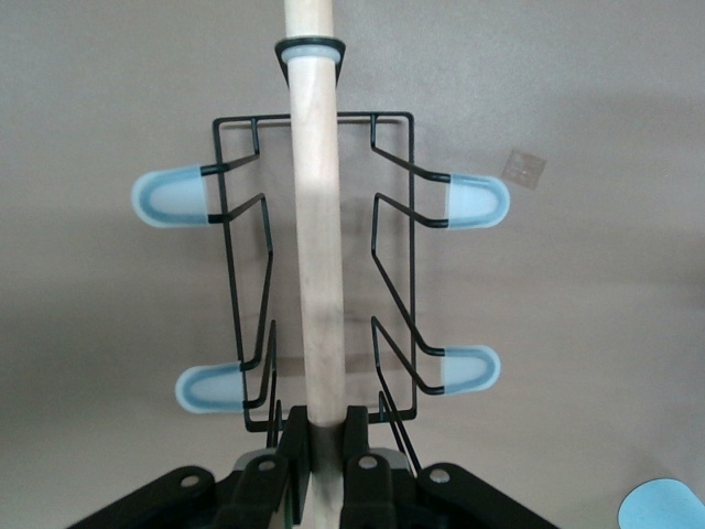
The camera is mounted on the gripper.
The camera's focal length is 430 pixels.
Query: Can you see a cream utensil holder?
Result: No
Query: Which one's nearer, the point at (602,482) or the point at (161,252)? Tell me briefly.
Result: The point at (161,252) is nearer the lens.
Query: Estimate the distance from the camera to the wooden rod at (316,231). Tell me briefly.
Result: Depth: 12 centimetres.
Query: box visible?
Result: No
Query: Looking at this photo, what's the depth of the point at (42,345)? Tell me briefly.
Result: 33 centimetres or so.
